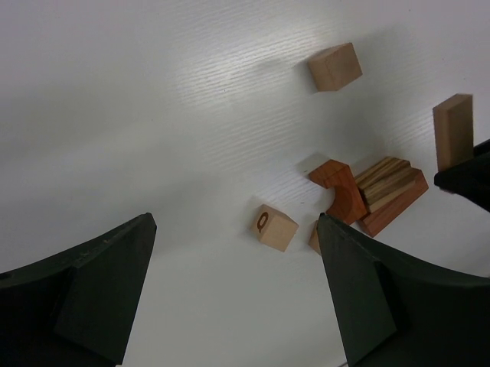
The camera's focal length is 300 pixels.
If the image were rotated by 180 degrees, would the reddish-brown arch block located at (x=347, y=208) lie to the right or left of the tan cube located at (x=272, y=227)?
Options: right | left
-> left
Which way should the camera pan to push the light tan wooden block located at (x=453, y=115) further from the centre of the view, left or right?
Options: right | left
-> left
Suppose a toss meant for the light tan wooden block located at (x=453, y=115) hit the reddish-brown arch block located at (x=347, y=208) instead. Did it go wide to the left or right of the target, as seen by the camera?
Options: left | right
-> left
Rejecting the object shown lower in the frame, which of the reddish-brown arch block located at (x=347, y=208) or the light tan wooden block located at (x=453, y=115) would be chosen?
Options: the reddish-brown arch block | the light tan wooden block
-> the light tan wooden block
